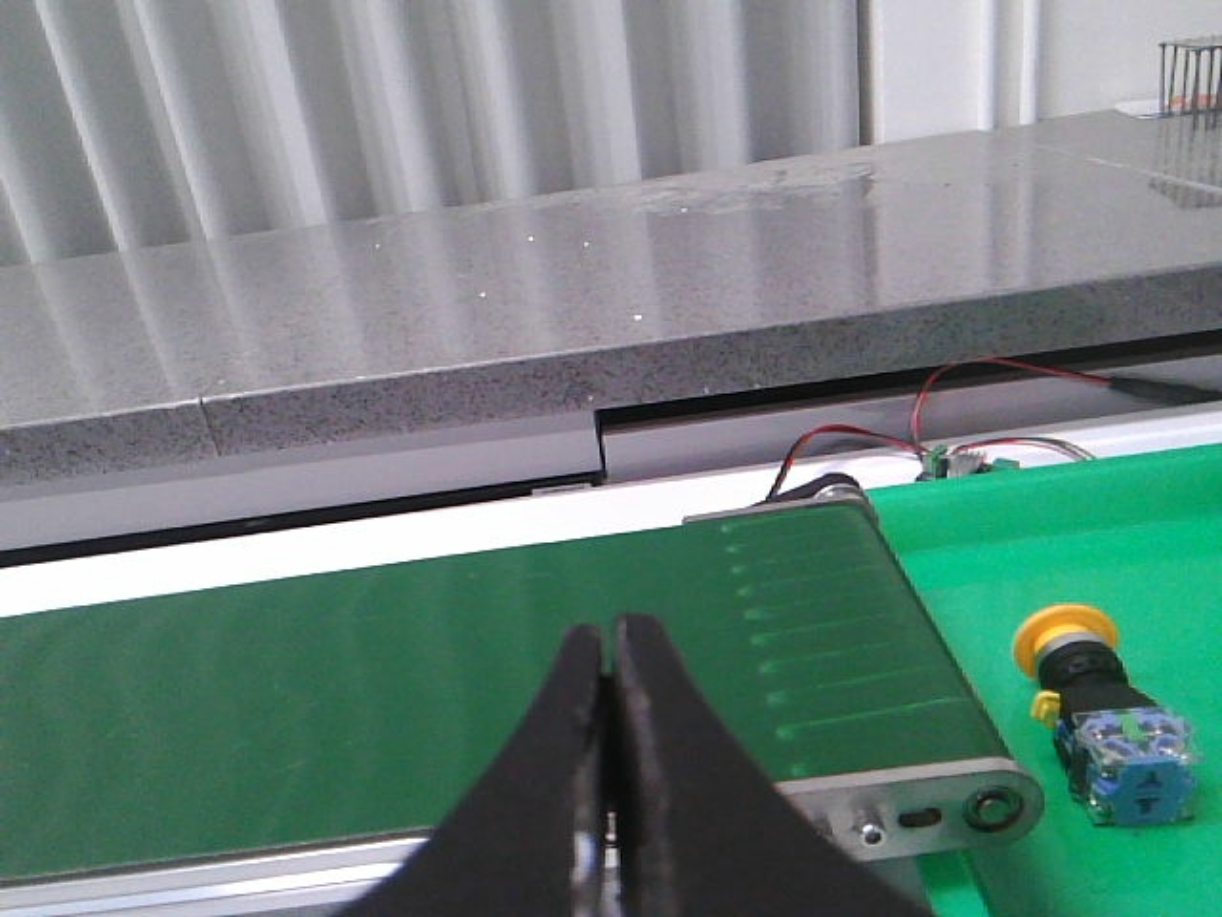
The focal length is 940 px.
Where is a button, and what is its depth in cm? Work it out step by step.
Position in the image: (1106, 703)
Edge pixels: (1054, 607), (1160, 823)
Apparent size = √((1160 − 1054)² + (823 − 607)²) = 241 px
Real size ≈ 8.2 cm
Distance = focal length × real size ÷ apparent size = 940 × 8.2 ÷ 241 = 32.0 cm
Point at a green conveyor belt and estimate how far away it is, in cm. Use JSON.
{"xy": [382, 688], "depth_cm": 32.5}
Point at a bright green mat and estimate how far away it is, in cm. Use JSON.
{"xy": [1070, 537], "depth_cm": 46.6}
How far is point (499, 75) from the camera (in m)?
1.008
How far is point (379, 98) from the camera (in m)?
1.035
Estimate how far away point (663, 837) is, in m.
0.070
